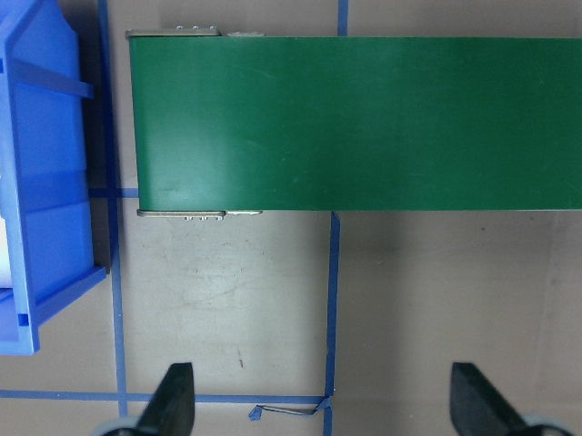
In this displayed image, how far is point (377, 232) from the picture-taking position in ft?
1.504

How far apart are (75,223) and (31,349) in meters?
0.132

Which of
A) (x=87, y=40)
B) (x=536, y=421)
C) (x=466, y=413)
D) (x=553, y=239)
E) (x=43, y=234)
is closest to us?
(x=466, y=413)

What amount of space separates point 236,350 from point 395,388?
188mm

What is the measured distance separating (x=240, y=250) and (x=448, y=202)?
0.219 meters

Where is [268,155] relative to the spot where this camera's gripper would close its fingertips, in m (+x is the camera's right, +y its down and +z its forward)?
(-0.034, -0.115, 0.215)

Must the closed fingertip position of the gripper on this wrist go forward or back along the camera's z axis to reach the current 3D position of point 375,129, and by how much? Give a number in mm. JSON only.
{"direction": "forward", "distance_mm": 212}

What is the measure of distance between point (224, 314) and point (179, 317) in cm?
5.0

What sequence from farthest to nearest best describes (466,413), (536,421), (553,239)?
(536,421), (553,239), (466,413)

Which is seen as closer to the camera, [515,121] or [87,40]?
[515,121]

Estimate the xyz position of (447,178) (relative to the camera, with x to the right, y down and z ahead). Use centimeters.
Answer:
(13.8, -3.7, 37.8)

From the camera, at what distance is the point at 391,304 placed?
47.2 cm

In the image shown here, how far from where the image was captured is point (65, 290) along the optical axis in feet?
1.255

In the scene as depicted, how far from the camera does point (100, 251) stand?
1.511ft

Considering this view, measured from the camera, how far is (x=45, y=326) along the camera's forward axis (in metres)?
0.475

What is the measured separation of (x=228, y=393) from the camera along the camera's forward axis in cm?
48.9

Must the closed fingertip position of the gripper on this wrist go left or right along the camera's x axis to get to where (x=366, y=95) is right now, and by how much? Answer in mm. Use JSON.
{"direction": "right", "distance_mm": 51}

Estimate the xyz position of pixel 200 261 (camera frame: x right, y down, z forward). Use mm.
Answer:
(-102, 46, 463)

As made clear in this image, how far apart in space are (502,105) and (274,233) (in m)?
0.251

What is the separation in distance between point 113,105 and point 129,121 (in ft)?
0.074

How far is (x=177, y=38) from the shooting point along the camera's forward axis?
14.15 inches

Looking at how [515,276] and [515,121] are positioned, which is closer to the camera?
[515,121]

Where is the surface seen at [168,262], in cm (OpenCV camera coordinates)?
(-13.7, 4.8, 46.3)

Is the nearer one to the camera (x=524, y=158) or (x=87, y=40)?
(x=524, y=158)

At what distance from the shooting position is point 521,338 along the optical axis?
1.572 feet

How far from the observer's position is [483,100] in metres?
0.367

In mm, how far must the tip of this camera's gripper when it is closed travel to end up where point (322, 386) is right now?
355
